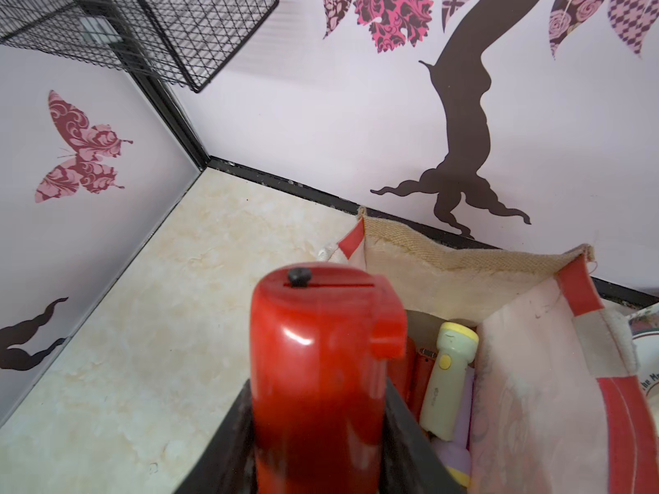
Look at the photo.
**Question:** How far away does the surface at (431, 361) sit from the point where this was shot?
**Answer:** Maybe 38.0 centimeters.

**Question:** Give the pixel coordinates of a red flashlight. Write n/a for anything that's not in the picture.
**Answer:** (318, 364)

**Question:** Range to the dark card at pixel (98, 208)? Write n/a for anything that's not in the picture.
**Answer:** n/a

